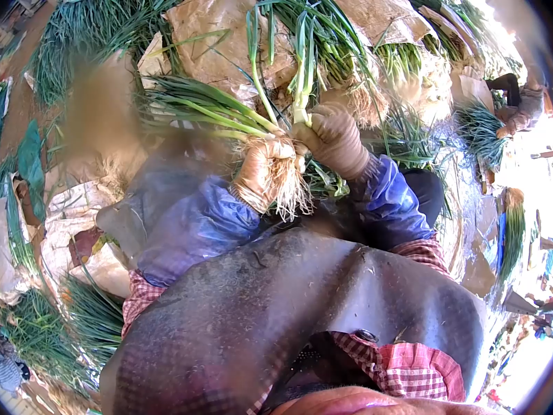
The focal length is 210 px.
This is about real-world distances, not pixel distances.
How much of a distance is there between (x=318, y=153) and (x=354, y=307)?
0.217 meters

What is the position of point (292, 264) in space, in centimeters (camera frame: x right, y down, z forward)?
(1.9, 6.6, 24.0)

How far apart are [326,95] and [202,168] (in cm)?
40.6

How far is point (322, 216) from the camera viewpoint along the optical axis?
46.3 cm

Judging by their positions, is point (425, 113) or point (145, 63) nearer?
point (145, 63)

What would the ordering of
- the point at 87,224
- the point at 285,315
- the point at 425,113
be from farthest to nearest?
1. the point at 425,113
2. the point at 87,224
3. the point at 285,315

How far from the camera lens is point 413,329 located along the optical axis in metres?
0.136

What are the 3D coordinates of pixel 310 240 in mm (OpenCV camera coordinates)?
(46, 43, 277)

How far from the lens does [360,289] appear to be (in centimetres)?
17.8

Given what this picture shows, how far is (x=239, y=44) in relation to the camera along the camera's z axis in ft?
1.414

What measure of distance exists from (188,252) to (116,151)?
0.590m

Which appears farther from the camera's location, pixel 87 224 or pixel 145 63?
pixel 87 224

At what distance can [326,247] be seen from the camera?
10.86 inches

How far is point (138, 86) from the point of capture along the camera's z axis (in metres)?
0.558

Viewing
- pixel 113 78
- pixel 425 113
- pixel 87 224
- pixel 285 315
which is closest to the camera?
pixel 285 315

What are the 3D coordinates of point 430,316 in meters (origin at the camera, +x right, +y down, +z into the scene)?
(0.146, 0.099, 0.139)

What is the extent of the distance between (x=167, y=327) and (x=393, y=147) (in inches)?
32.61

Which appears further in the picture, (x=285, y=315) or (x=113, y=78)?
(x=113, y=78)

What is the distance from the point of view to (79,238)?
62.6 cm

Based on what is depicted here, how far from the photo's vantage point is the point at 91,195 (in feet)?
2.088

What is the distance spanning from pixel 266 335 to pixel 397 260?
159 millimetres

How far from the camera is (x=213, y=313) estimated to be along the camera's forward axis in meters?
0.189

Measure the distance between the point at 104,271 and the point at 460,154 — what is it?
188.0 cm
